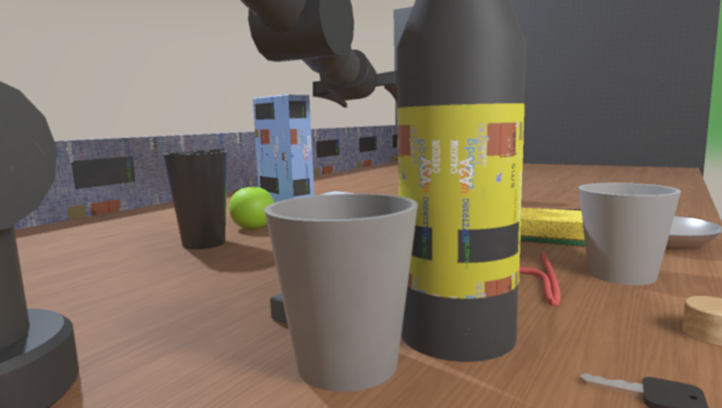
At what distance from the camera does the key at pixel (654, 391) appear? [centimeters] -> 23.9 centimetres
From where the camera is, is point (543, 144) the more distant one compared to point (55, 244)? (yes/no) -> Yes
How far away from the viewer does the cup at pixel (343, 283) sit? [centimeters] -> 23.4 centimetres
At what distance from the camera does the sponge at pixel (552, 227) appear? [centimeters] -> 52.9 centimetres
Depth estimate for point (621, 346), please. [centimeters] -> 29.4 centimetres
